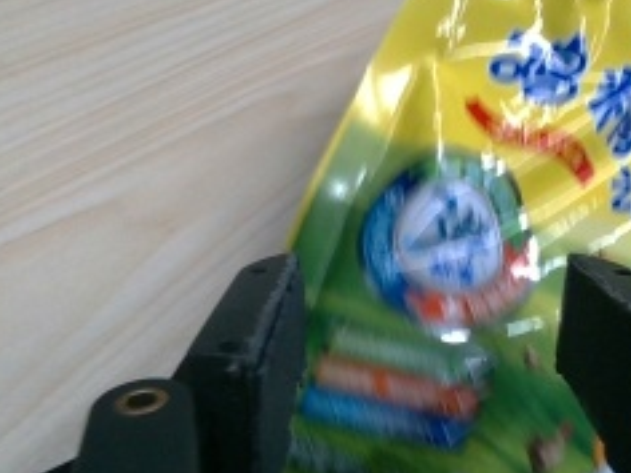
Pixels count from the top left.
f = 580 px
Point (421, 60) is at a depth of 0.137 m.
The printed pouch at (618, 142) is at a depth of 0.133 m.
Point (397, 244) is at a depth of 0.114 m.
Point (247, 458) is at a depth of 0.068 m.
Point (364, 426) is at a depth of 0.101 m.
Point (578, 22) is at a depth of 0.146 m.
